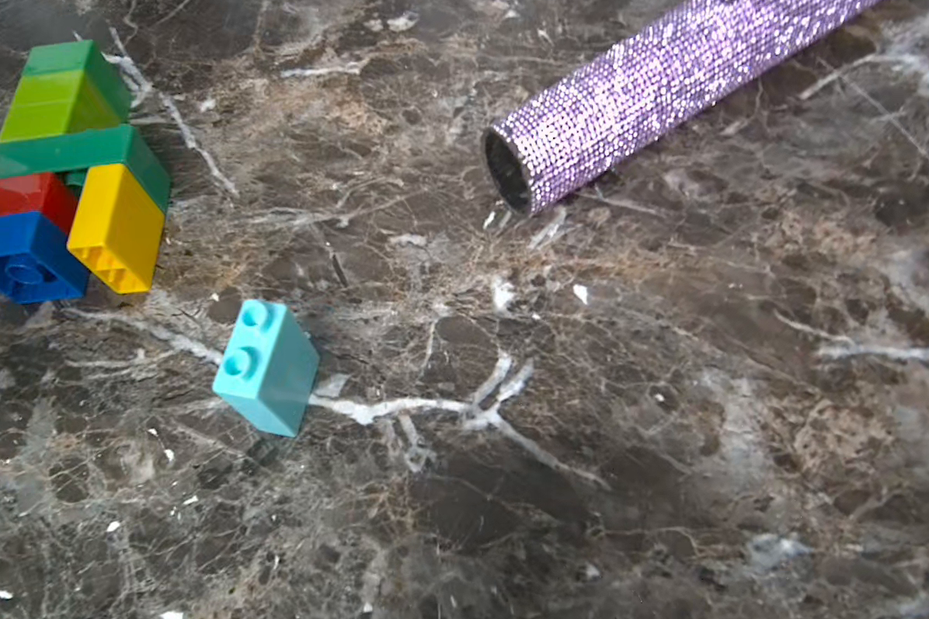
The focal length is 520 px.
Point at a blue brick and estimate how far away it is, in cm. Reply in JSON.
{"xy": [15, 251], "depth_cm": 20.4}
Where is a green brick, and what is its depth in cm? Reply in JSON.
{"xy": [66, 154], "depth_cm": 22.2}
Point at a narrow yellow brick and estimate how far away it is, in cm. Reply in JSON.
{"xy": [118, 218], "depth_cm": 21.0}
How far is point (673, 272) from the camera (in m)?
0.206
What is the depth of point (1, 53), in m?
0.307
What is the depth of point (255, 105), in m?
0.267
